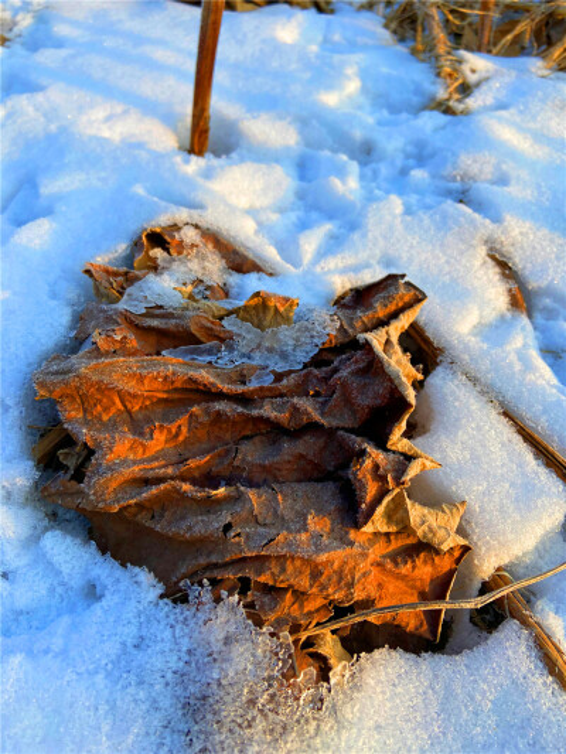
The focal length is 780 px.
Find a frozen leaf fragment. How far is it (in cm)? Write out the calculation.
Pixel: (256, 446)
Opposite edges: (91, 272), (439, 620)
Span in pixels = √((439 - 91)² + (620 - 272)²) = 492 px
True span ≈ 20.0 cm
Distance = focal length · true span / span in pixels = 780 · 20.0 / 492 = 31.7 cm
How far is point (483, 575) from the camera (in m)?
0.326
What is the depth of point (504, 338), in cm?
38.7
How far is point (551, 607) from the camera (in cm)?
32.0
